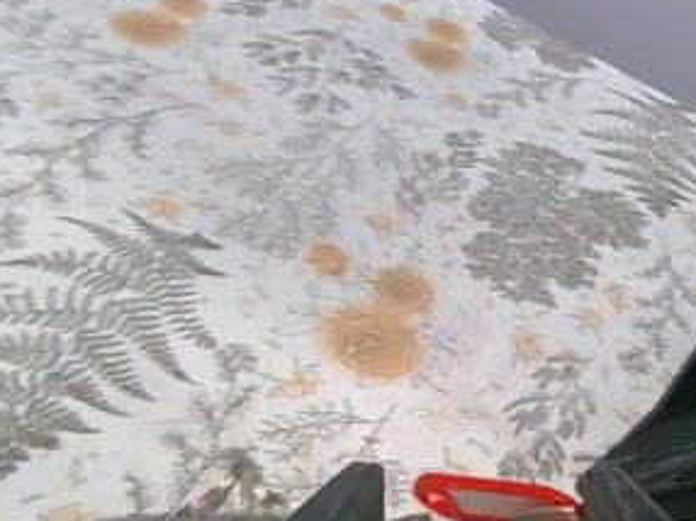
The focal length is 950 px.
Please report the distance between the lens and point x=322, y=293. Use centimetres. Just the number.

44.6

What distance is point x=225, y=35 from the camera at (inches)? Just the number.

23.7

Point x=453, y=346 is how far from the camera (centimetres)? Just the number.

43.6

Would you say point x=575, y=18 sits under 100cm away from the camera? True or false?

true

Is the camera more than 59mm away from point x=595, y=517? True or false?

true

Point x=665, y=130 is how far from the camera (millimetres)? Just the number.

641

